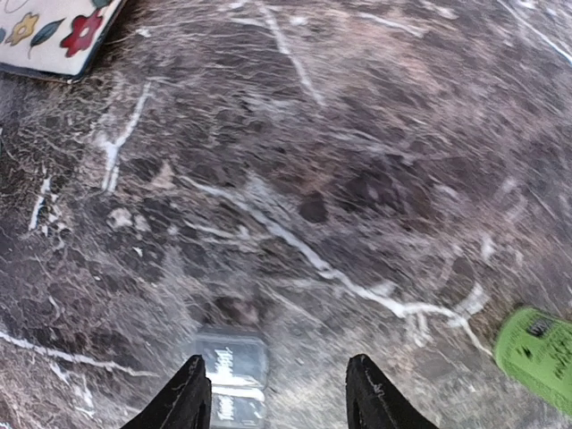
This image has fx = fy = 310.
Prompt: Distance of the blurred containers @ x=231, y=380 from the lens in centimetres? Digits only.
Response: 13.8

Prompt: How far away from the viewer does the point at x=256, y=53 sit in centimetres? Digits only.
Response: 16.3

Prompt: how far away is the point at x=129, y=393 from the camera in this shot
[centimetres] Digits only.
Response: 16.2

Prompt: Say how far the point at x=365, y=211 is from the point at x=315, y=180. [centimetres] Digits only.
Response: 3.2

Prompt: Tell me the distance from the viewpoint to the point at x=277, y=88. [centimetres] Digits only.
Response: 16.3

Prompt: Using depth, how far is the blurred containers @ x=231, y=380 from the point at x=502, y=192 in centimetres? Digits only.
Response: 19.6

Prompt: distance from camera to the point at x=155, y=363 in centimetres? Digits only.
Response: 16.2

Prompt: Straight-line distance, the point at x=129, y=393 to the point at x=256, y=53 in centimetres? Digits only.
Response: 22.9

